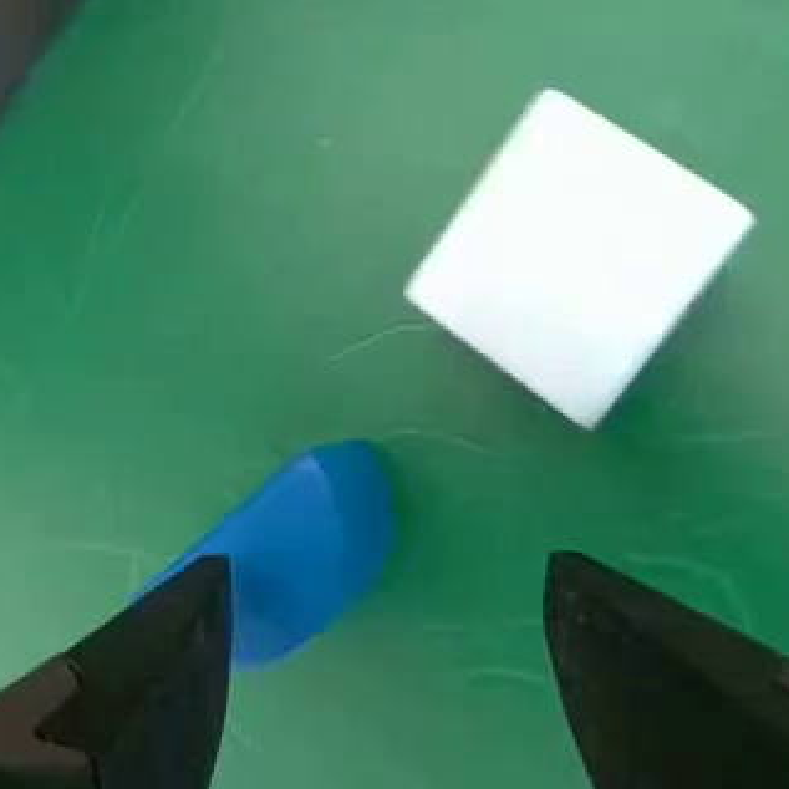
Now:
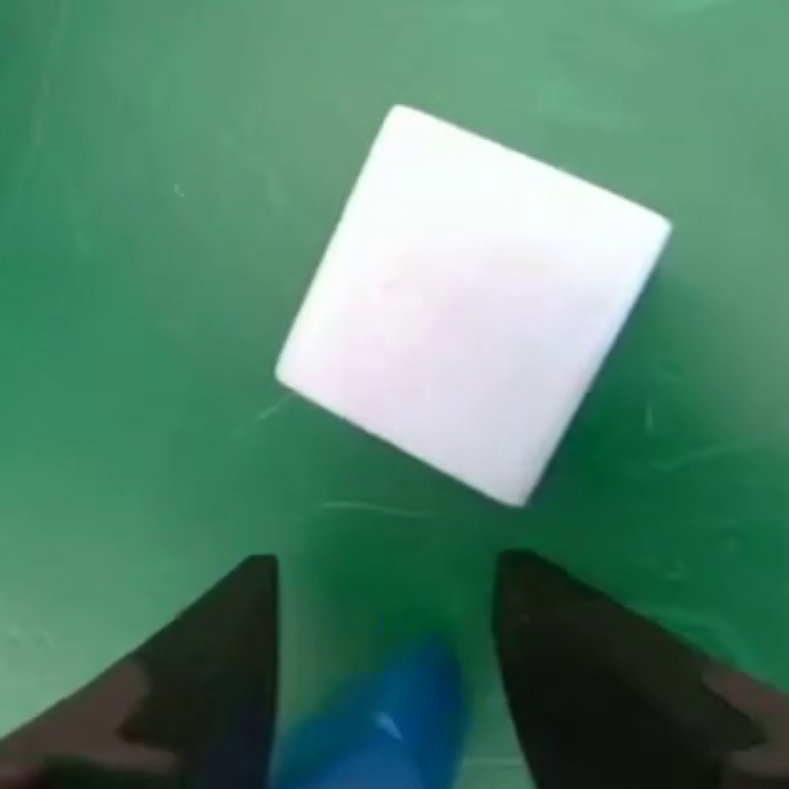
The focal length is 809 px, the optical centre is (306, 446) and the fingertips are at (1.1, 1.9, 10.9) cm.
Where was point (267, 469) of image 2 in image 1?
[355, 390]
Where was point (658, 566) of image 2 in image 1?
[684, 521]
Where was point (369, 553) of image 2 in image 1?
[431, 475]
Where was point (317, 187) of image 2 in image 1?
[453, 156]
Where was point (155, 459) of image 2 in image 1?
[261, 366]
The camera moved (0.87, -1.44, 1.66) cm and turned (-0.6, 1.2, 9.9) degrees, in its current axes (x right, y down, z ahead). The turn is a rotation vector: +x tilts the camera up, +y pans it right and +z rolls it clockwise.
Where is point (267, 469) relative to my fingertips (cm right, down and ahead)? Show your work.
Same point in image 1: (355, 390)
Lens distortion: small
Without the rotation = (355, 390) rotated by (0.6, -1.2, -9.9) degrees = (327, 375)
Parallax in y = 375 − 469 = -94 px
Pixels from centre = 375 − 446 = -71 px
Depth = (focal length × move down − pixels from centre × move ahead) / parallax = (809 × (-1.44) − (-71) × 1.66) / (-94) = (-1164.96 − (-117.86)) / (-94) = -1047.1 / (-94) = 11.1 cm
Right of the camera = (x − centre x) × depth / focal length = (267 − 306) × 11.1 / 809 = -0.5 cm
Down from the camera = (y − centre y) × depth / focal length = (469 − 446) × 11.1 / 809 = 0.3 cm
From the fingertips = (right, down, depth) − fingertips = (-0.5, 0.3, 11.1) − (1.1, 1.9, 10.9) = (-1.6, -1.6, 0.2) cm
If I closed now, would that point be between the fingertips? maybe
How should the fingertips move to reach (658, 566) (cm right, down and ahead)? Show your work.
Same point in image 1: (684, 521)
Lens distortion: small
Without the rotation = (684, 521) rotated by (0.6, -1.2, -9.9) degrees = (670, 448)
Parallax in y = 448 − 566 = -118 px
Pixels from centre = 448 − 446 = 2 px
Depth = (focal length × move down − pixels from centre × move ahead) / parallax = (809 × (-1.44) − 2 × 1.66) / (-118) = (-1164.96 − 3.32) / (-118) = -1168.28 / (-118) = 9.9 cm
Right of the camera = (x − centre x) × depth / focal length = (658 − 306) × 9.9 / 809 = 4.3 cm
Down from the camera = (y − centre y) × depth / focal length = (566 − 446) × 9.9 / 809 = 1.5 cm
From the fingertips = (right, down, depth) − fingertips = (4.3, 1.5, 9.9) − (1.1, 1.9, 10.9) = (3.2, -0.4, -1.0) cm
If I closed now, would that point be between the fingertips? maybe
